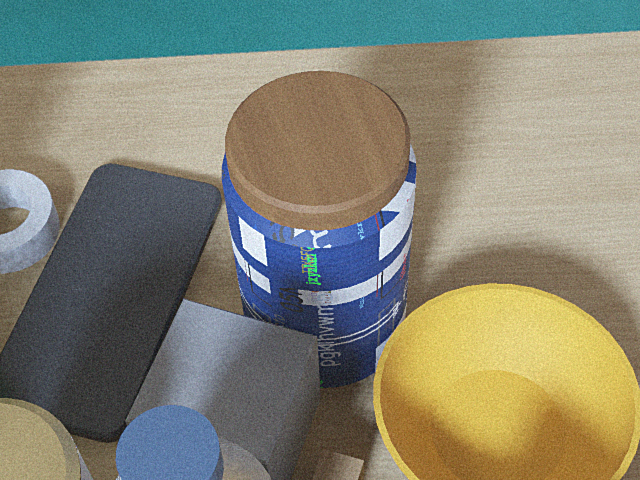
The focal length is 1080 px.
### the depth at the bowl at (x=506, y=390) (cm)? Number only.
50.7

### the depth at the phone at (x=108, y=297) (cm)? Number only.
53.8

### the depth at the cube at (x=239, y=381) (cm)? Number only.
44.9

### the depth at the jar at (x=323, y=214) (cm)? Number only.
40.1

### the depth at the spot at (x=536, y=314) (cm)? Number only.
50.4

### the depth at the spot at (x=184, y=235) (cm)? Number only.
55.8

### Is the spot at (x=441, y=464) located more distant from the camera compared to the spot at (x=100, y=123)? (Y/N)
N

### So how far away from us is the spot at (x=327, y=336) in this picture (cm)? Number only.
46.9

